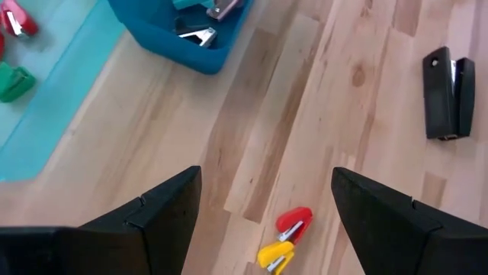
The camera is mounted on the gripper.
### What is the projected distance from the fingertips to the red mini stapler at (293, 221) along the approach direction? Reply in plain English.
The axial distance from the jaws to the red mini stapler at (293, 221) is 12.2 centimetres.

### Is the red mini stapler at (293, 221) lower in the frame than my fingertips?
Yes.

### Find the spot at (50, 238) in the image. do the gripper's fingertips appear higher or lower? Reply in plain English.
In the image, the gripper's fingertips appear higher than the spot at (50, 238).

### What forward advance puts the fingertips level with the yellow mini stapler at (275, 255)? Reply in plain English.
The yellow mini stapler at (275, 255) lies ahead of the gripper tips, along the gripper axis, by 10.0 centimetres.

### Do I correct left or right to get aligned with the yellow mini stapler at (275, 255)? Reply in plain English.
In the photo, the yellow mini stapler at (275, 255) is found to the right of the gripper.

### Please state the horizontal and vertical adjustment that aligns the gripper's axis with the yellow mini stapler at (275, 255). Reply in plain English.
Aligning the claw with the yellow mini stapler at (275, 255) in the gripper frame takes 2.0 centimetres to the right and 14.1 centimetres down.

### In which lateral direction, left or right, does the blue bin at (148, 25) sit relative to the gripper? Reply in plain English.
In the photo, the blue bin at (148, 25) is found to the left of the gripper.

